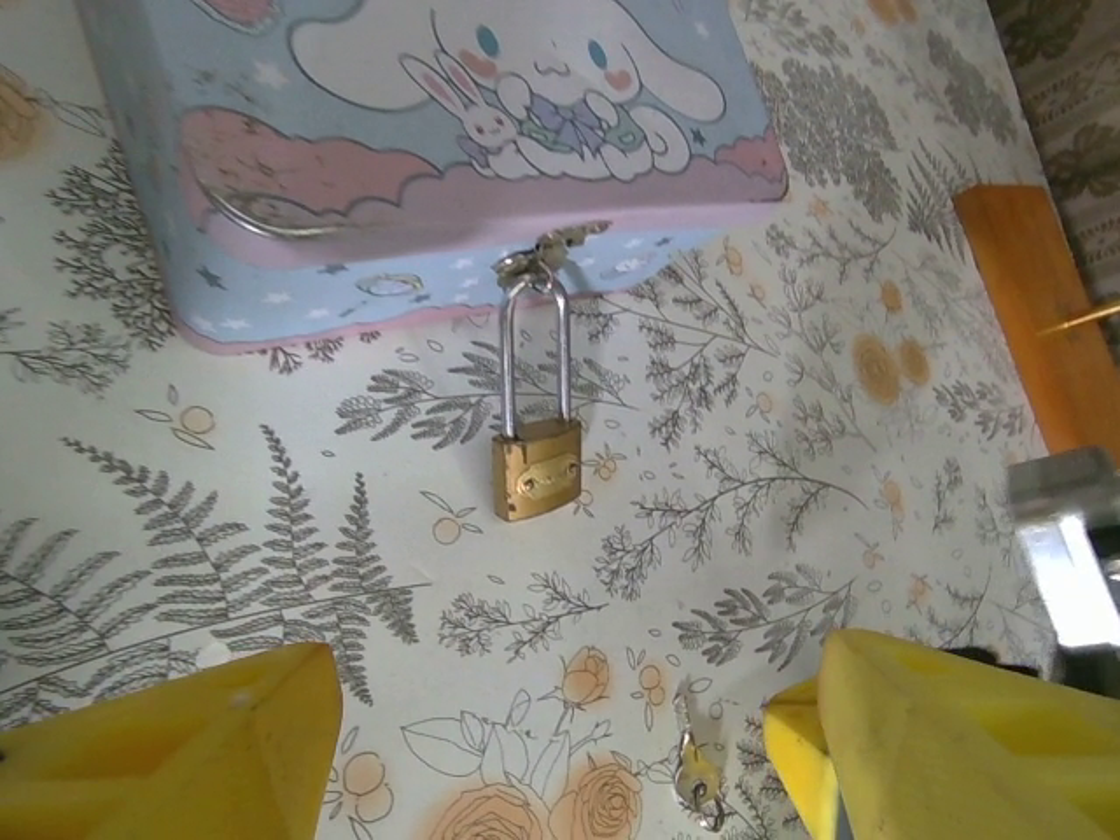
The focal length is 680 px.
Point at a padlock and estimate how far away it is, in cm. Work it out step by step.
Location: (538, 471)
Opposite edges: (529, 263), (539, 513)
Size in pixels = √((539 − 529)² + (513 − 263)²) = 250 px
Actual size ≈ 7.4 cm
Distance from the camera = focal length × actual size ÷ size in pixels = 680 × 7.4 ÷ 250 = 20.1 cm
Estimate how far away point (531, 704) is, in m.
0.203
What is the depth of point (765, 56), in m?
0.375
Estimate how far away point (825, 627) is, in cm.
28.4
